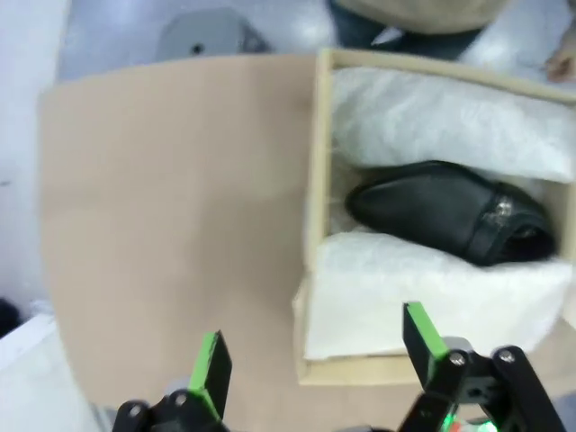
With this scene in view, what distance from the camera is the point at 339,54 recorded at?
27.8cm

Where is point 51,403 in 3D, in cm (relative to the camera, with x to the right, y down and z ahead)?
(-130.4, 99.5, 123.5)

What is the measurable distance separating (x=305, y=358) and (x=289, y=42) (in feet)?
3.938

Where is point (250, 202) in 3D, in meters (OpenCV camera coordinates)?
(-0.051, -0.026, 0.422)

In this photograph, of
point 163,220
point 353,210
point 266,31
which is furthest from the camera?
point 266,31

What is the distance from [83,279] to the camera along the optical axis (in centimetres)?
46.6

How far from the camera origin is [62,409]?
1316mm

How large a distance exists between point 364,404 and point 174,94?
0.560 meters

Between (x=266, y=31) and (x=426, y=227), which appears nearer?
(x=426, y=227)

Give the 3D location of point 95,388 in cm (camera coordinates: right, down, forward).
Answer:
(-39.0, 33.4, 51.3)

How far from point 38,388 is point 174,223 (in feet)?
5.280

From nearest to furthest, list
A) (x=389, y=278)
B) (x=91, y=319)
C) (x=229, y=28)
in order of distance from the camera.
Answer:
(x=389, y=278)
(x=91, y=319)
(x=229, y=28)

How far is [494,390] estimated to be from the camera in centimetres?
7.9

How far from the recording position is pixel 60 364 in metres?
1.423

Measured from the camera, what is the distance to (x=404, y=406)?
18.77 inches

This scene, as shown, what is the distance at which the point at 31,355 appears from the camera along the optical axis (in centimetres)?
119.8

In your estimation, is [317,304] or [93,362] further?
[93,362]

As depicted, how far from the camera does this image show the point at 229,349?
1.538 feet

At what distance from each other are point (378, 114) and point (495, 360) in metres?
0.272

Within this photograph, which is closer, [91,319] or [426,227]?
[426,227]

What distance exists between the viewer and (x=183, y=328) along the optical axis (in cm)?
46.8

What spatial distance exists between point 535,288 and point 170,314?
506mm

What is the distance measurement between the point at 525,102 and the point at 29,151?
1987 mm
